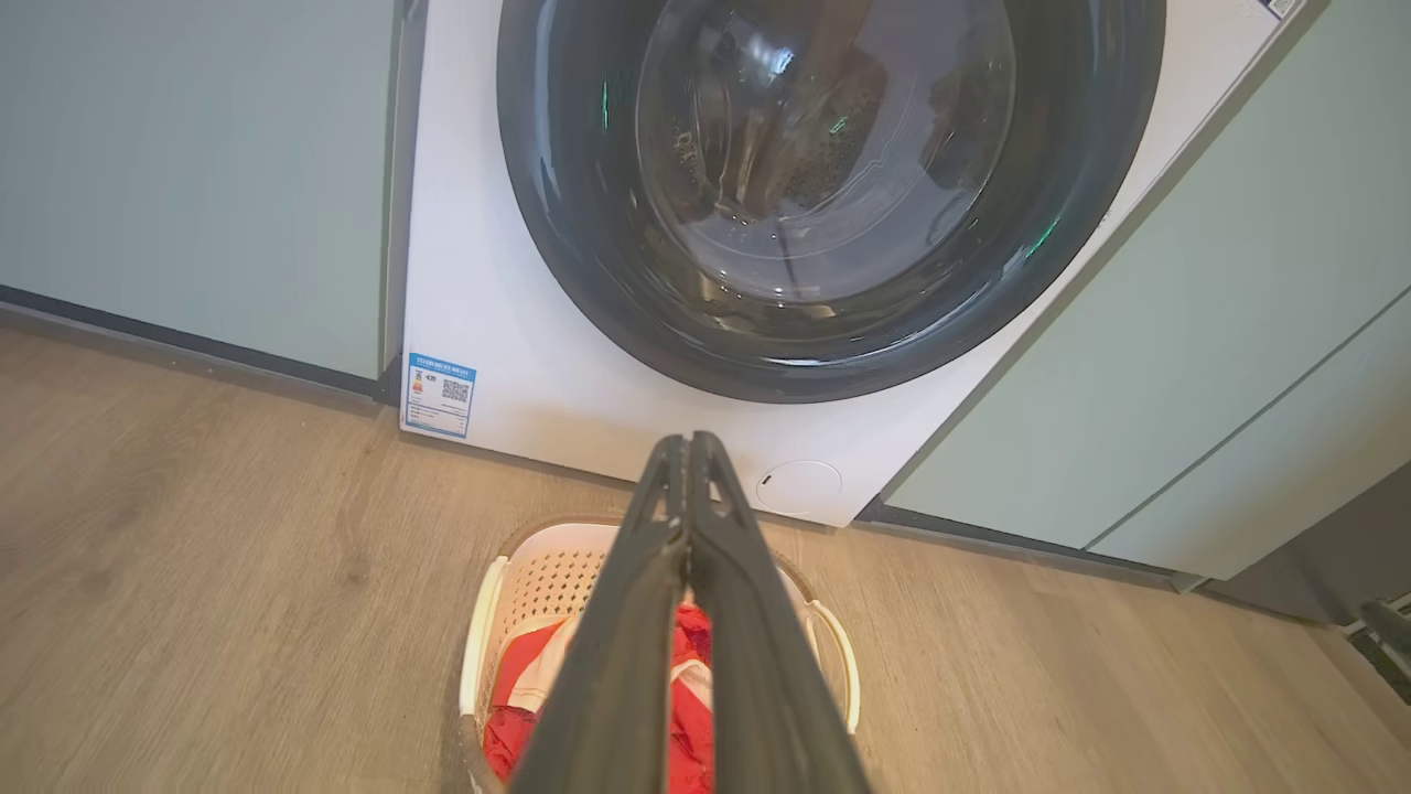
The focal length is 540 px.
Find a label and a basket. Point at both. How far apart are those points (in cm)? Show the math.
Label: pixel (438, 378), depth ≈ 57.0 cm
Basket: pixel (536, 586), depth ≈ 50.3 cm
Offset in the image plane ≈ 23.1 cm
Depth offset = 57.0 - 50.3 = 6.7 cm
Total distance = sqrt(offset in the image plane^2 + depth offset^2) = sqrt(23.1^2 + 6.7^2) = 24.1 cm
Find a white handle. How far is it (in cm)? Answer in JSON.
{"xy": [820, 610], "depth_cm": 48.9}
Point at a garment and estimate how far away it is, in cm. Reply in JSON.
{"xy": [536, 648], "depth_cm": 48.3}
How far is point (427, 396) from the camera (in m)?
0.587
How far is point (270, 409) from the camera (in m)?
0.604
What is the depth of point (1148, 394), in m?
0.660
